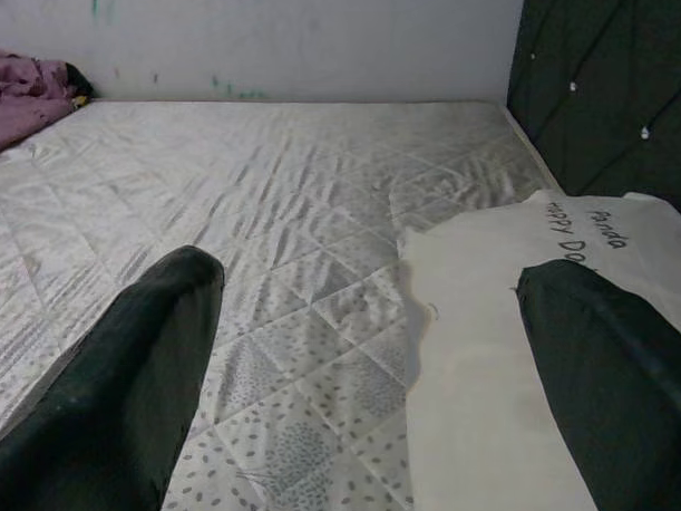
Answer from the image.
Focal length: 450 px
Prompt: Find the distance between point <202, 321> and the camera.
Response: 8.8 cm

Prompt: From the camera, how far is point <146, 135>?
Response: 116.8 cm

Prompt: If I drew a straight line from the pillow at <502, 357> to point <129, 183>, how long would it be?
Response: 85.2 cm

